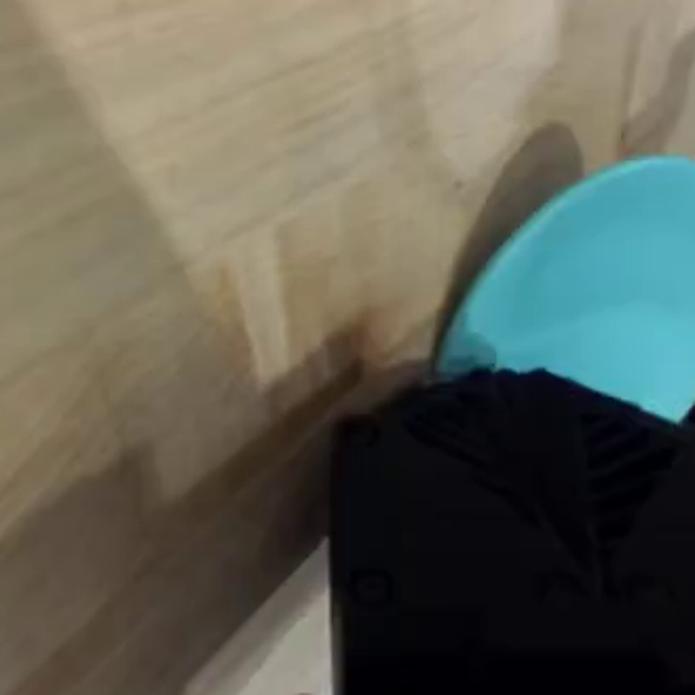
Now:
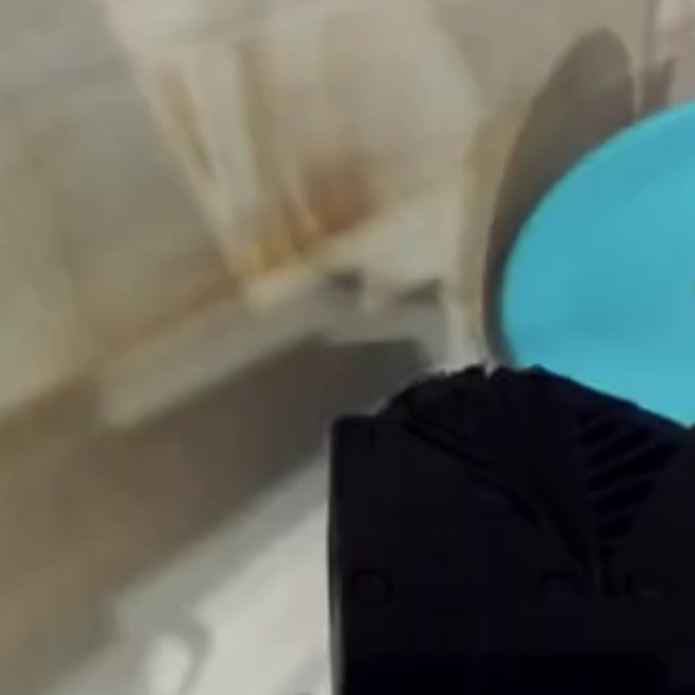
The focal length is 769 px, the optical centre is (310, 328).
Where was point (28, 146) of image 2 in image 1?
[91, 366]
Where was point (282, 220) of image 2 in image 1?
[305, 379]
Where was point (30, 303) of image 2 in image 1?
[83, 514]
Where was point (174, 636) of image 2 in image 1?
out of view
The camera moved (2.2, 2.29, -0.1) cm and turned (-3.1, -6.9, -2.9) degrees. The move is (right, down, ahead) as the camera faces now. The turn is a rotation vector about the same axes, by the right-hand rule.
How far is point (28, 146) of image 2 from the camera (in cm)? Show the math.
In image 1: (91, 366)
Lens distortion: small
With the camera's turn undone = (91, 366) rotated by (3.1, 6.9, 2.9) degrees = (188, 315)
Parallax in y = 315 - 146 = 169 px
Pixels from centre = 315 - 328 = -13 px
Depth = (focal length * move down - pixels from centre * move ahead) / parallax = (769 * 2.29 - (-13) * (-0.1)) / 169 = (1761.01 - 1.3) / 169 = 1759.71 / 169 = 10.4 cm
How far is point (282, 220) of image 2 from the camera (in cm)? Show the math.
In image 1: (305, 379)
Lens distortion: small
With the camera's turn undone = (305, 379) rotated by (3.1, 6.9, 2.9) degrees = (396, 340)
Parallax in y = 340 - 220 = 120 px
Pixels from centre = 340 - 328 = 12 px
Depth = (focal length * move down - pixels from centre * move ahead) / parallax = (769 * 2.29 - 12 * (-0.1)) / 120 = (1761.01 - (-1.2)) / 120 = 1762.21 / 120 = 14.7 cm
